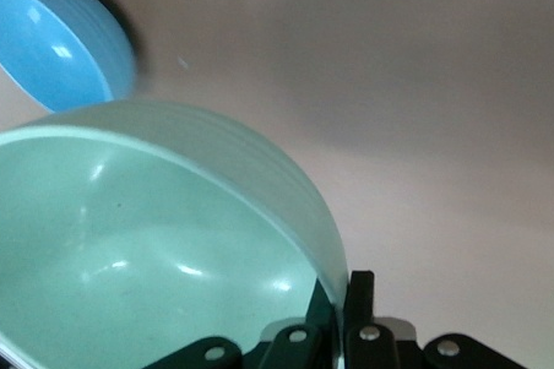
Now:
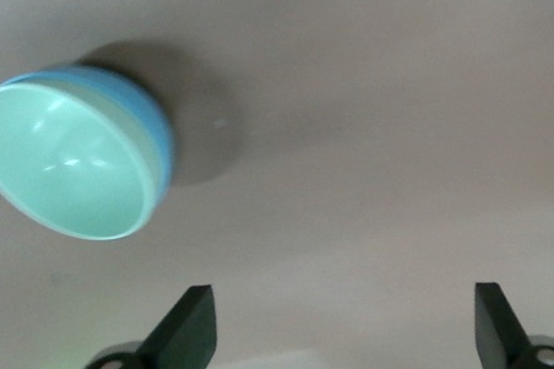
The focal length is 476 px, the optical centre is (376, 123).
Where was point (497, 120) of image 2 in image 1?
[442, 153]
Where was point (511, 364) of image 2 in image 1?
on the gripper
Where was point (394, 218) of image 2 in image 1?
[333, 204]
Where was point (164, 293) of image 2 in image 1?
hidden
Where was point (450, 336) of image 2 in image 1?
hidden
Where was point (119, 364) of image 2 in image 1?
on the gripper
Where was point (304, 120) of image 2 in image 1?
[256, 87]
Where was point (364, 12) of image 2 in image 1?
[313, 1]
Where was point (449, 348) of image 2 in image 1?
hidden
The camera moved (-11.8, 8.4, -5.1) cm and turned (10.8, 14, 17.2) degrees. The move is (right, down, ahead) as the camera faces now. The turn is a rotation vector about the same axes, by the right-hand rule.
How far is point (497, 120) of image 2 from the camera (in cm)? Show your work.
Same point in image 1: (442, 153)
Lens distortion: small
With the camera's turn undone = (442, 153) rotated by (-10.8, -14, -17.2) degrees = (346, 240)
Parallax in x = 346 − 497 = -151 px
Pixels from centre = 346 − 376 = -30 px
Depth = (focal length × move right − pixels from centre × move ahead) ÷ parallax = (476 × (-11.8) − (-30) × (-5.1)) ÷ (-151) = (-5616.8 − 153) ÷ (-151) = -5769.8 ÷ (-151) = 38.2 cm
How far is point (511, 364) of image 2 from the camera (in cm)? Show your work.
Same point in image 1: it moves with the camera, so can't triangulate
Depth by eye ≈ 11.2 cm
